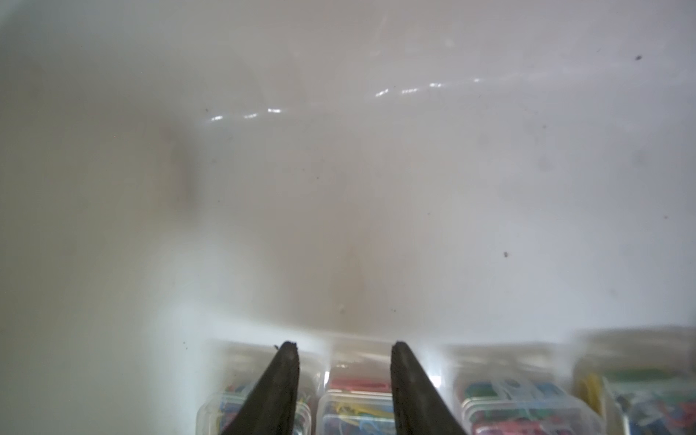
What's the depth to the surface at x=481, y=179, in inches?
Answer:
4.8 inches
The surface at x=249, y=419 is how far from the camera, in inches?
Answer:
2.4 inches
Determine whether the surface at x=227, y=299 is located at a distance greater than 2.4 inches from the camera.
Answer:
yep
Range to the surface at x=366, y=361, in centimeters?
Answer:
12.8 centimeters
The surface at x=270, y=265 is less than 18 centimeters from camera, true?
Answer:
yep
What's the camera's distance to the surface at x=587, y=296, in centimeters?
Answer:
11.8 centimeters
